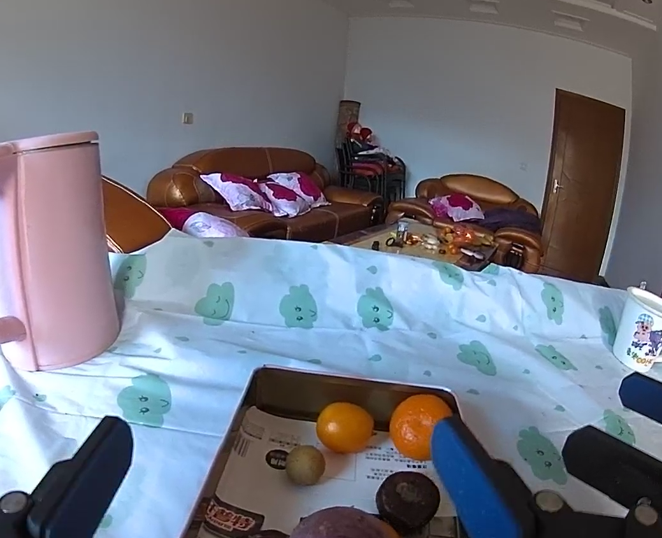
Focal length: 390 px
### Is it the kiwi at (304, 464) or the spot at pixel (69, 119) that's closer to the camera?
the kiwi at (304, 464)

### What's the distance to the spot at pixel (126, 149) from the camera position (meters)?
around 2.321 m

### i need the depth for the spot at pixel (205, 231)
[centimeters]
around 143.5 cm

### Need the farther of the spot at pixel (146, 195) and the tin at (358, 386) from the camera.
the spot at pixel (146, 195)

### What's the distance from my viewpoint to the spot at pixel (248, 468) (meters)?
around 0.223 m

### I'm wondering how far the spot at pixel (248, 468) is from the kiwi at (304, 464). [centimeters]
around 3.8 cm

